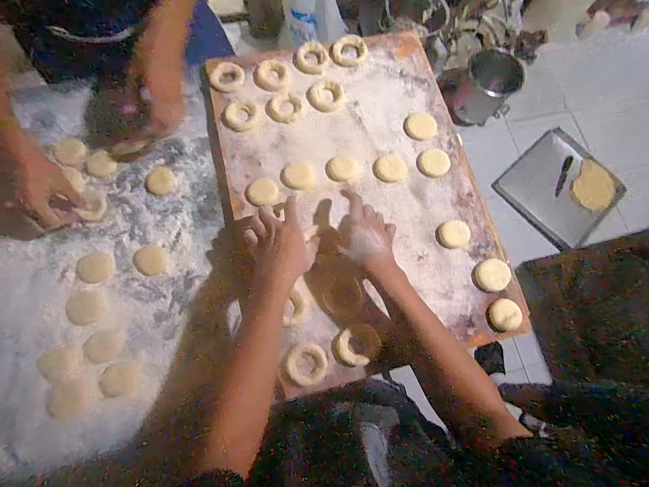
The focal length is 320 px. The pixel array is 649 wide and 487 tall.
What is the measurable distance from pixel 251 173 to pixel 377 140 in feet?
0.78

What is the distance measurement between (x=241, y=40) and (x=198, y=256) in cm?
170.4

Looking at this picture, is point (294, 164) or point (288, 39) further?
point (288, 39)

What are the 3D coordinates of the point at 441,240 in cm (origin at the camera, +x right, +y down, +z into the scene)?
(20.1, -0.6, 54.2)

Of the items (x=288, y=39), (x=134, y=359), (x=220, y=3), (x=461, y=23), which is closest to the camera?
(x=134, y=359)

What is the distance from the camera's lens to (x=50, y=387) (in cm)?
46.7

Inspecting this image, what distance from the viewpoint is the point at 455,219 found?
549 millimetres

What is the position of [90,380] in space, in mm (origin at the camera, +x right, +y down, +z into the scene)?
(-347, 204, 471)

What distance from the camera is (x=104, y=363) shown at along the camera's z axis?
48.0cm

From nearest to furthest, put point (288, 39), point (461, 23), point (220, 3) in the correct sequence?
point (461, 23)
point (288, 39)
point (220, 3)

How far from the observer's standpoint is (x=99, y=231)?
1.731 ft

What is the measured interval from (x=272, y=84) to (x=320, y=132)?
13.7 centimetres

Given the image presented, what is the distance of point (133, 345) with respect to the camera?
49.3 centimetres

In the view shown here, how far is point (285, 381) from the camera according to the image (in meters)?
0.46

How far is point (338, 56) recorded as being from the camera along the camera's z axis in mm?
624

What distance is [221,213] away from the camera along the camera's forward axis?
0.55m

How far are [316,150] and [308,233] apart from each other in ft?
0.53

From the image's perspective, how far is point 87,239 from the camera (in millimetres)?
522

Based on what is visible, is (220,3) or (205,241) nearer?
(205,241)

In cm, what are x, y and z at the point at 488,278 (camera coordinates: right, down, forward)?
(26.9, 5.7, 51.9)

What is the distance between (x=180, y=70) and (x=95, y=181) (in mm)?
250

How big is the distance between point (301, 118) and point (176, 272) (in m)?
0.35

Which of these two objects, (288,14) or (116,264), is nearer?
(116,264)
